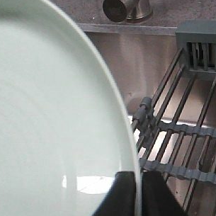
what is distance of the point at <67, 207> to the camera
Options: 0.146 meters | 0.242 meters
0.146 meters

What depth does the camera see the plate at pixel <6, 128> at?
Options: 0.036 meters | 0.076 meters | 0.160 meters | 0.337 meters
0.160 meters

Now find how far the point at <22, 58> is from the plate at pixel <6, 128>.
Options: 0.032 meters | 0.018 meters
0.032 meters

Depth of the point at <155, 63> from the viewer?
Options: 1.105 meters | 0.553 meters
0.553 meters

What's the as-the-crow-flies distance from the point at <54, 71> to the point at <9, 208>?
Options: 0.061 meters | 0.102 meters
0.061 meters

Does the point at <212, 25> lie farther from the camera than the point at <54, 71>?
Options: Yes | No
Yes

From the camera, how far is the point at <22, 58>?
Options: 0.240 meters | 0.109 meters | 0.162 meters
0.162 meters

